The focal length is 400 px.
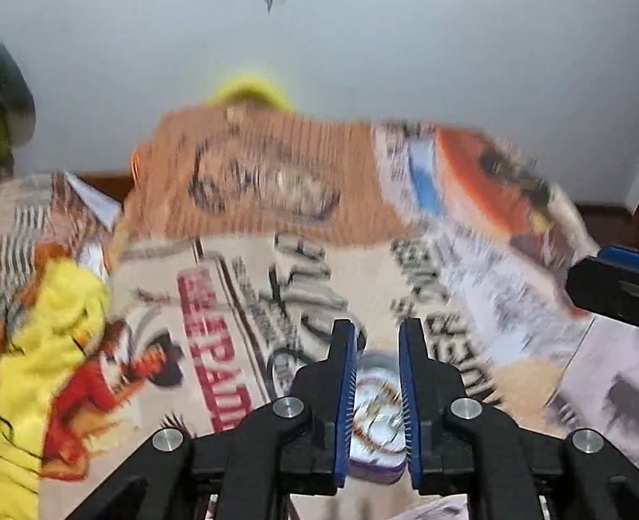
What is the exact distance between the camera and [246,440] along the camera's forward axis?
7.4 centimetres

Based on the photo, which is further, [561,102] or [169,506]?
[561,102]

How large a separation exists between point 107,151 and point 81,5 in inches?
22.74

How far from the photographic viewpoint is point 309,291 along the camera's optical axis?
40.2 centimetres

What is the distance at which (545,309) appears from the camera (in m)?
0.400

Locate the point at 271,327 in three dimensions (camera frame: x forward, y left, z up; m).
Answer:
(0.347, 0.043, -0.060)

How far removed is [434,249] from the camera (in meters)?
0.469

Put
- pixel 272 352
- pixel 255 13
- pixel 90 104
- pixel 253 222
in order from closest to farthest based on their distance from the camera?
pixel 272 352
pixel 253 222
pixel 255 13
pixel 90 104

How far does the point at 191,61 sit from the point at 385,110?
735 millimetres

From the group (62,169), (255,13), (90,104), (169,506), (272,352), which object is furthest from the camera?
(62,169)

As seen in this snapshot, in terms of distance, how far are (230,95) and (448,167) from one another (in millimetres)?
904

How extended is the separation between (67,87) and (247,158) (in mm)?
1133

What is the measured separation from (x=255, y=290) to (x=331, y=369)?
31.5 centimetres

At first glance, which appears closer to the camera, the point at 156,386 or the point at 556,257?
the point at 156,386

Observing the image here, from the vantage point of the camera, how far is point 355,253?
1.553ft

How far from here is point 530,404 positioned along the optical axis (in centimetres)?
26.8

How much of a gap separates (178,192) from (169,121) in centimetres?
21.3

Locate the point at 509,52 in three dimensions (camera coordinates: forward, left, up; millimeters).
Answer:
(1245, -715, 802)

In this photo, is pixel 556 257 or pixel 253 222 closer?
pixel 253 222

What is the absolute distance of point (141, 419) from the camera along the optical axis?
0.274m

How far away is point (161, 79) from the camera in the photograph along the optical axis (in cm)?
121.3

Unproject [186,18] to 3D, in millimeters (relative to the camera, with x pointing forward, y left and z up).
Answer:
(1091, 475, 782)

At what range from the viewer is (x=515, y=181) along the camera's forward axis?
2.203ft
